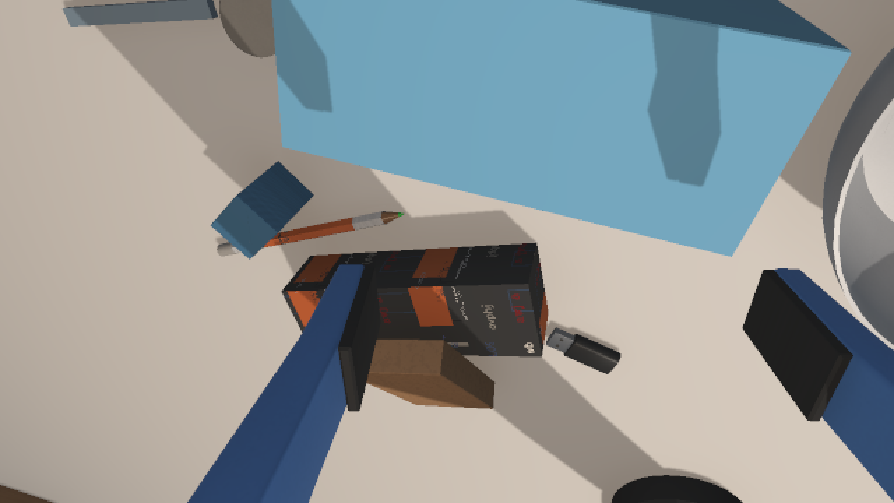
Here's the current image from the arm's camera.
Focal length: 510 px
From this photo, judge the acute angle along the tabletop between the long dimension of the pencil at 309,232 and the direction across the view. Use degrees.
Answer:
20
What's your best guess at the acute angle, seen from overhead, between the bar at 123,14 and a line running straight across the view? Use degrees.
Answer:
5
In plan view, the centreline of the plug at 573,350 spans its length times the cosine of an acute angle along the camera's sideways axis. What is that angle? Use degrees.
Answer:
19
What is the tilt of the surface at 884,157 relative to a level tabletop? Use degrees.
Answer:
0
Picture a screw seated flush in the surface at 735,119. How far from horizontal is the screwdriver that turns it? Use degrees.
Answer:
90
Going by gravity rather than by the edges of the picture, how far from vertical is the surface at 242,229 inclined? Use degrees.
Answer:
90
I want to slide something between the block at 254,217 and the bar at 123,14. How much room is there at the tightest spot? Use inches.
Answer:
2.9
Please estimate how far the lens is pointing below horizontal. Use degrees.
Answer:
52
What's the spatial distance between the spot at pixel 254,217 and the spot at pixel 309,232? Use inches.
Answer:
1.7
